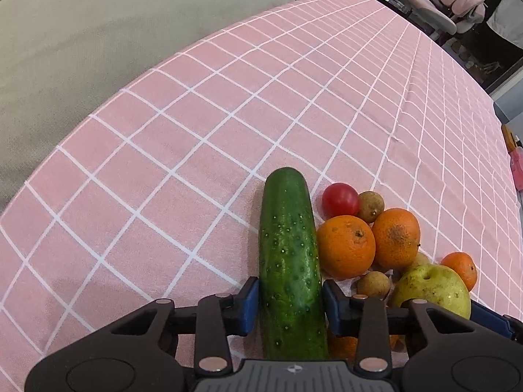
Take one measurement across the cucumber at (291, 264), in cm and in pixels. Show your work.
True span ≈ 3.4 cm
Endpoints: (259, 267), (318, 262)
Apparent span = √((318 - 259)² + (267 - 262)²) = 59 px
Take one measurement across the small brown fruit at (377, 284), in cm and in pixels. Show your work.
True span ≈ 2.4 cm
Endpoints: (358, 280), (390, 288)
Apparent span = √((390 - 358)² + (288 - 280)²) = 33 px
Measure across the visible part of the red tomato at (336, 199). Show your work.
True span ≈ 2.9 cm
Endpoints: (322, 201), (358, 197)
Apparent span = √((358 - 322)² + (201 - 197)²) = 36 px
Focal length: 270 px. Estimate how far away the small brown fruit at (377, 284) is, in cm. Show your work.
Distance = focal length × true span / apparent span = 270 × 2.4 / 33 = 19.6 cm
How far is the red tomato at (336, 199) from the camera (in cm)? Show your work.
Distance = focal length × true span / apparent span = 270 × 2.9 / 36 = 21.8 cm
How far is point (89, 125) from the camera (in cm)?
16.9
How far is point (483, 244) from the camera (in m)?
0.318
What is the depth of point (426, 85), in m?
0.447
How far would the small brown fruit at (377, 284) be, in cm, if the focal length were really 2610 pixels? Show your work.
Distance = focal length × true span / apparent span = 2610 × 2.4 / 33 = 189.8 cm
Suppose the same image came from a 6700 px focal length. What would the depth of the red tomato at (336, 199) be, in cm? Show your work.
Distance = focal length × true span / apparent span = 6700 × 2.9 / 36 = 539.7 cm
